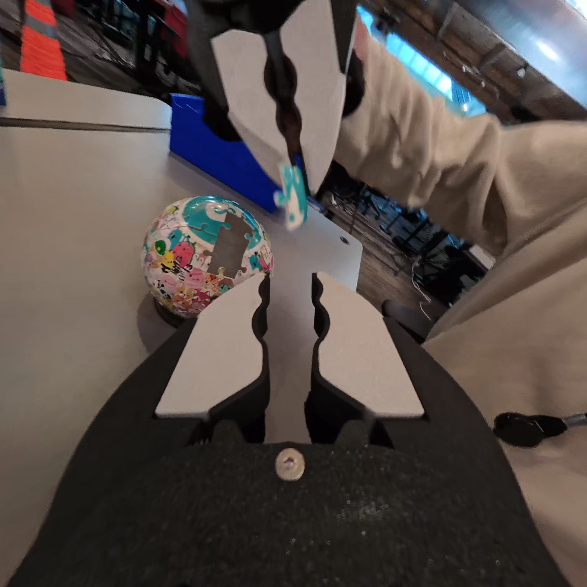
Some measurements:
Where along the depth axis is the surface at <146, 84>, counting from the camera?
2.815 m.
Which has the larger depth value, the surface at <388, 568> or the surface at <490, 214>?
The surface at <490, 214>.
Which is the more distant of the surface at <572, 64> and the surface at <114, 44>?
The surface at <114, 44>.
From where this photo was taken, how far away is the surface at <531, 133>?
0.298 m.
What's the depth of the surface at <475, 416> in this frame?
0.061 m.
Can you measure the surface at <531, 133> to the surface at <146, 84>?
3.874 m.
